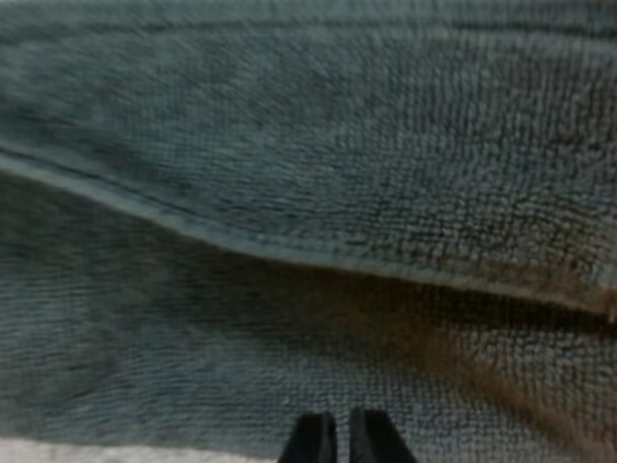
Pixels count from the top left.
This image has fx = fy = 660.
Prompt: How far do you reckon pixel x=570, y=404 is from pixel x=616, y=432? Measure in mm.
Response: 13 millimetres

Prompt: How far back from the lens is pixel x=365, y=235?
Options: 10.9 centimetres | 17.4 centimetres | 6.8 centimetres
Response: 17.4 centimetres

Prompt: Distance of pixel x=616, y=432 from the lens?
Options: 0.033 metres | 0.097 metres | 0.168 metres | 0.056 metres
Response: 0.168 metres

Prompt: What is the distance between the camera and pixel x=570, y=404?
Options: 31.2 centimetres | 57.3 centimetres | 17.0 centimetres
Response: 17.0 centimetres

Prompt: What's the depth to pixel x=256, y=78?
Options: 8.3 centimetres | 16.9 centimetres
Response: 16.9 centimetres

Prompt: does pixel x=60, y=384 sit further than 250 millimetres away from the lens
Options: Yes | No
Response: No

